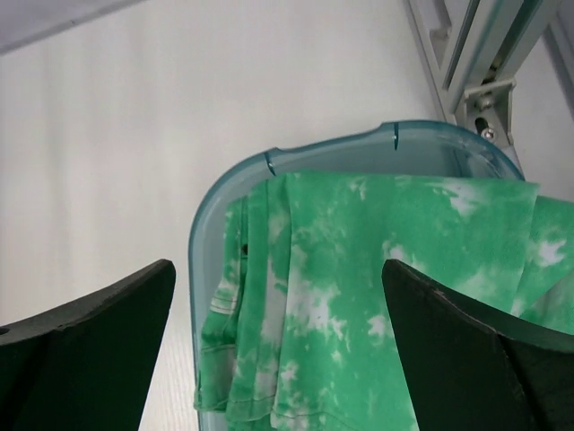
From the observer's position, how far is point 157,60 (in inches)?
17.06

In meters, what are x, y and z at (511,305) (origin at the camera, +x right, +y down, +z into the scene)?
(0.128, 0.050, 0.198)

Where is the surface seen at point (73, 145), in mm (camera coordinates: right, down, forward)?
(-270, -93, 441)

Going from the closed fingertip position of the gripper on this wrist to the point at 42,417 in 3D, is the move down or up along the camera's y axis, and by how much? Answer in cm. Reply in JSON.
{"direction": "down", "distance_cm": 1.9}

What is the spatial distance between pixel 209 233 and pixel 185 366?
0.528ft

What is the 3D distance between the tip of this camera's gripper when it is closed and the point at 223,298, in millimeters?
119

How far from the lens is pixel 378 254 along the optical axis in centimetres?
23.1

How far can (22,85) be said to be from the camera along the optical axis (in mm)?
483

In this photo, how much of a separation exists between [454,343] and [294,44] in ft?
1.24

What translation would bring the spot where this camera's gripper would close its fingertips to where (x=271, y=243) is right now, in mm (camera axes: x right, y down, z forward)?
(-8, -1, 113)

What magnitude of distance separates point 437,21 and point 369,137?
5.75 inches

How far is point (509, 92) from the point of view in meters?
0.26

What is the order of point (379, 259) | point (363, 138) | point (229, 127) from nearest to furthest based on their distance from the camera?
point (379, 259) < point (363, 138) < point (229, 127)

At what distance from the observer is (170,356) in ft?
1.18

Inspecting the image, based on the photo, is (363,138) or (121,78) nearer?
(363,138)

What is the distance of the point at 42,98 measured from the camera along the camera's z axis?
469mm

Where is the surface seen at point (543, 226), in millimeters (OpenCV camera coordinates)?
(144, 5, 195)

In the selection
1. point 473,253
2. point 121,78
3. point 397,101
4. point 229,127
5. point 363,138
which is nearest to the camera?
point 473,253

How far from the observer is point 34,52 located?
19.28 inches

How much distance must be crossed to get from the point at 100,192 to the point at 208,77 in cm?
18.8

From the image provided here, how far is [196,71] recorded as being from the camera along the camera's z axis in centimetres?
41.6

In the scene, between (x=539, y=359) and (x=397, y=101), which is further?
(x=397, y=101)

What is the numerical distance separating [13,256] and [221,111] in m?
0.32

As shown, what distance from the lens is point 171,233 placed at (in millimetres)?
384

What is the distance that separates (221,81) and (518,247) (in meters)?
0.34

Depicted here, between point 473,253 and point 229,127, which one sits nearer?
point 473,253

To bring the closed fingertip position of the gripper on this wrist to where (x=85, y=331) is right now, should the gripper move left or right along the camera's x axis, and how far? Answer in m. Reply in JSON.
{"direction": "left", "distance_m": 0.043}
